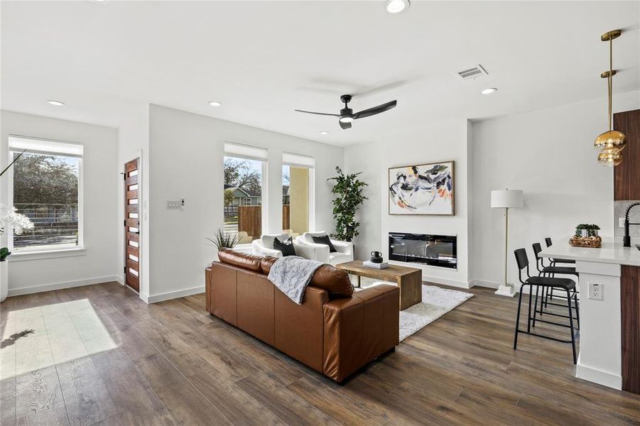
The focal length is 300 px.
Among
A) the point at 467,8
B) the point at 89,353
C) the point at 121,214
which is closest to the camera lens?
the point at 467,8

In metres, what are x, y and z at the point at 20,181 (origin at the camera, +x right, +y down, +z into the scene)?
(-4.67, -0.49, 4.76)

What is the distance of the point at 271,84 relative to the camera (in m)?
3.65

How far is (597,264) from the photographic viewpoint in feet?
7.55

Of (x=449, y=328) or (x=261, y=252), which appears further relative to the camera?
(x=261, y=252)

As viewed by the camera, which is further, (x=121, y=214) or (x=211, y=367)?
(x=121, y=214)

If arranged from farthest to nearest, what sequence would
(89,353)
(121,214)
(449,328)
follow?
(121,214)
(449,328)
(89,353)

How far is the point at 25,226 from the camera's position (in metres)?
3.62

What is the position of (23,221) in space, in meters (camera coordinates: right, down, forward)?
(-3.48, 0.10, 3.58)

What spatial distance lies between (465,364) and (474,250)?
3.03 meters

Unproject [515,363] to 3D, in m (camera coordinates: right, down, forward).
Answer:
(1.65, 1.28, 2.58)

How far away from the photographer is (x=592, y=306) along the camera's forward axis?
7.61 ft

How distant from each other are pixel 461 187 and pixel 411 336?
293 cm

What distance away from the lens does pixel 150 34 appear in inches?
102

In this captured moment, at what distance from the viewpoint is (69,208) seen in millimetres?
5211

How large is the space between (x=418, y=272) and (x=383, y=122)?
2614 mm

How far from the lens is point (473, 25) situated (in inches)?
97.8

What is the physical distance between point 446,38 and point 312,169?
14.1 ft

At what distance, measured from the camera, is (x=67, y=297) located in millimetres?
4539

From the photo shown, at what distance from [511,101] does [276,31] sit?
3.47m

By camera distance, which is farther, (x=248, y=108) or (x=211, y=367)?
(x=248, y=108)

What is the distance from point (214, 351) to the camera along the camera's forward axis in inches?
111

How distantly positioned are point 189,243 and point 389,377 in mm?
3528
